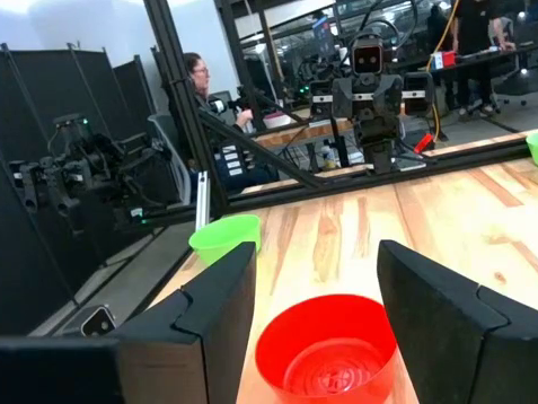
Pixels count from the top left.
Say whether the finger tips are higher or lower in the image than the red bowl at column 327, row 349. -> In the image, the finger tips appear higher than the red bowl at column 327, row 349.
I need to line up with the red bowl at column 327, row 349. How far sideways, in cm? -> It comes to 2.4 cm right.
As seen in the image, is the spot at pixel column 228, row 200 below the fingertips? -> No.
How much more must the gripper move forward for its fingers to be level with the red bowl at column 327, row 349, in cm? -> Around 18.4 cm to go.
